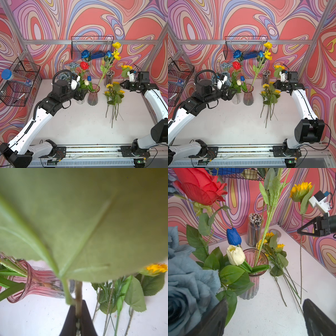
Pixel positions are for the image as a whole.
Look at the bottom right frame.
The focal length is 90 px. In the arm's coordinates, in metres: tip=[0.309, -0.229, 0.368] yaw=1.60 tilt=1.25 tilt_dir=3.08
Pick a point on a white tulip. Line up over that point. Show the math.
White tulip: pixel (235, 256)
Going straight down, the gripper lands at: (241, 335)
Offset right in the picture ≈ -0.046 m
Offset up in the picture ≈ 0.088 m
Picture right, in the arm's axes = (cos(yaw), sin(yaw)) = (cos(1.60), sin(1.60)) = (-0.029, 1.000)
Picture up, in the arm's axes = (-sin(yaw), cos(yaw)) = (-1.000, -0.029)
Move = offset right × picture right + offset up × picture up = -0.046 × (-0.029, 1.000) + 0.088 × (-1.000, -0.029) = (-0.087, -0.049) m
Goal = tip + move = (0.309, -0.229) + (-0.087, -0.049) = (0.222, -0.278) m
Distance to move = √((-0.087)² + (-0.049)²) = 0.100 m
Lined up already (within 0.02 m)? 0.100 ≥ 0.02, so no
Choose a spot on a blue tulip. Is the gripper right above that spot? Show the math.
Blue tulip: pixel (233, 237)
Going straight down, the gripper lands at: (241, 335)
Offset right in the picture ≈ -0.062 m
Offset up in the picture ≈ 0.150 m
Picture right, in the arm's axes = (cos(yaw), sin(yaw)) = (cos(1.60), sin(1.60)) = (-0.029, 1.000)
Picture up, in the arm's axes = (-sin(yaw), cos(yaw)) = (-1.000, -0.029)
Move = offset right × picture right + offset up × picture up = -0.062 × (-0.029, 1.000) + 0.150 × (-1.000, -0.029) = (-0.148, -0.066) m
Goal = tip + move = (0.309, -0.229) + (-0.148, -0.066) = (0.161, -0.295) m
Distance to move = √((-0.148)² + (-0.066)²) = 0.162 m
Lined up (within 0.02 m)? 0.162 ≥ 0.02, so no
